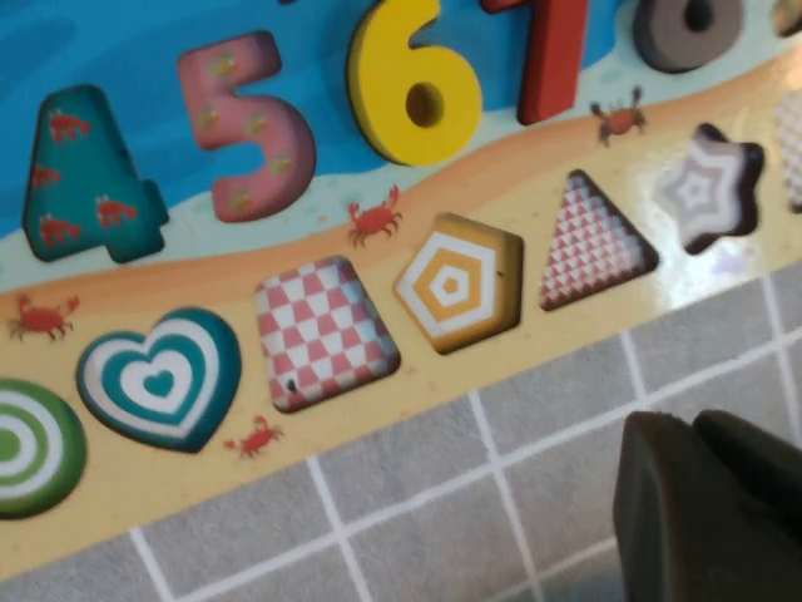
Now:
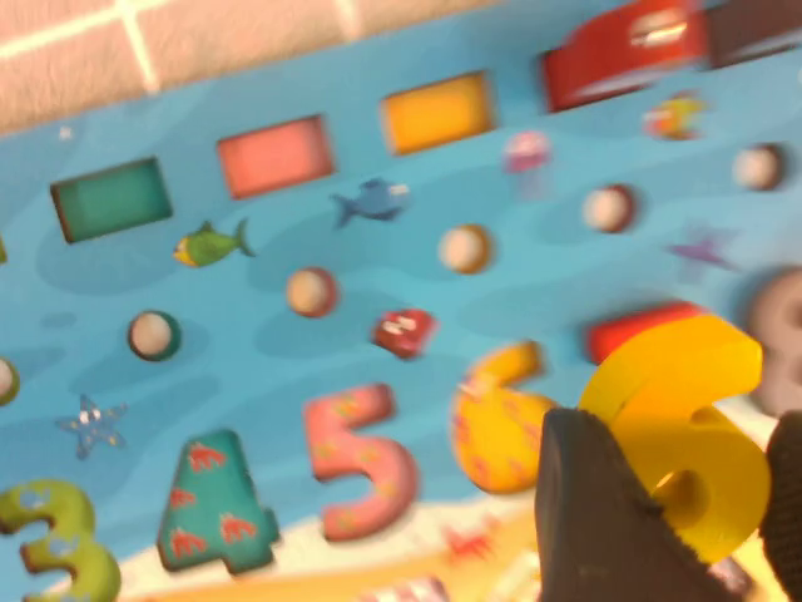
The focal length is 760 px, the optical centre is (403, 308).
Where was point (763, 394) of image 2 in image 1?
[663, 42]
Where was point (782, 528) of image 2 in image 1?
on the gripper
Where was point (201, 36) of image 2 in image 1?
out of view
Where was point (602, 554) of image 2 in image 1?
on the gripper
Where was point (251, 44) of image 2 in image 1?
out of view
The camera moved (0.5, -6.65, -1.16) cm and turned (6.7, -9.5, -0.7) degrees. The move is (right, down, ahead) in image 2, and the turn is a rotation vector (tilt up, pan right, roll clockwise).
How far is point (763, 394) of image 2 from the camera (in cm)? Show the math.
Match in image 1: (663, 42)
Lens distortion: small
Corrected for the turn = (663, 42) rotated by (-6.7, 9.5, 0.7) degrees = (805, 127)
Shift in y = 127 − 394 = -267 px
Pixels from centre = 127 − 308 = -181 px
Depth = (focal length × move down − pixels from centre × move ahead) ÷ shift = (760 × (-6.65) − (-181) × (-1.16)) ÷ (-267) = (-5054 − 209.96) ÷ (-267) = -5263.96 ÷ (-267) = 19.7 cm
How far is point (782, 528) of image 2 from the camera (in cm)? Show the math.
Match in image 1: it moves with the camera, so can't triangulate
Depth by eye ≈ 11.3 cm
